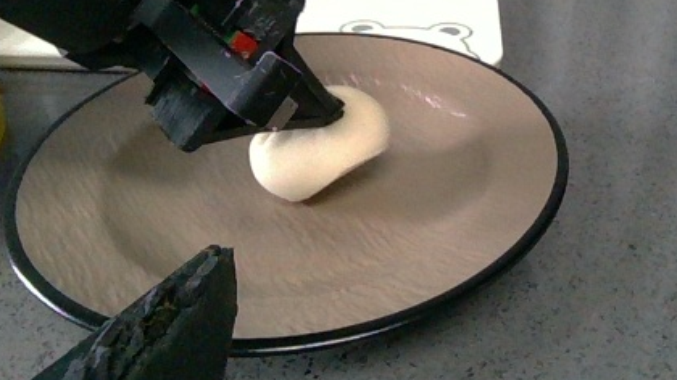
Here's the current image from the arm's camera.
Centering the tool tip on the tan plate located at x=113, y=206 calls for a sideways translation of 0.13 metres to the left.
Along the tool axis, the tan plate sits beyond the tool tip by 0.13 metres.
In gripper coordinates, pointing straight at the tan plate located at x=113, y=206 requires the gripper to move down.
